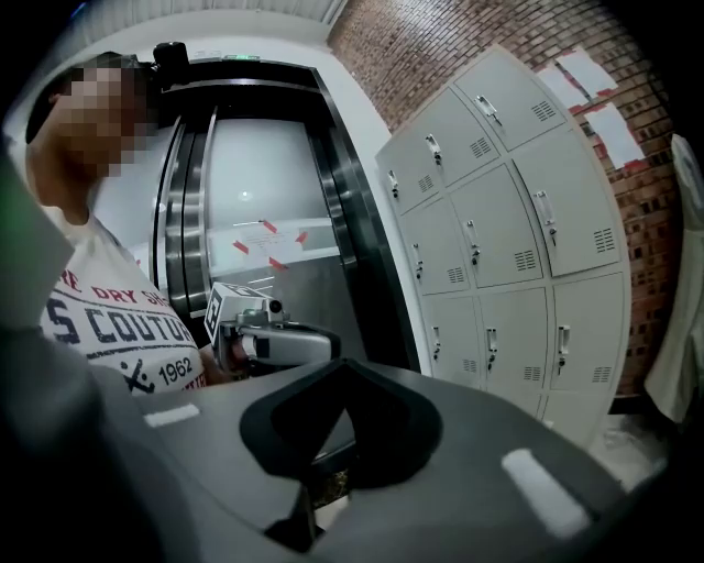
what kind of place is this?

an indoor room with lockers

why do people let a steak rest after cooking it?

resting lets the juices settle back through the meat so fewer run out when you cut it.

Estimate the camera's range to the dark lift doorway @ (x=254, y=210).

0.782 m.

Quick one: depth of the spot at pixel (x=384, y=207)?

0.900 m.

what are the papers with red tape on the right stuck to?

they're stuck to the brick wall above the lockers.

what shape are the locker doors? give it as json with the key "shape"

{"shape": "rectangular"}

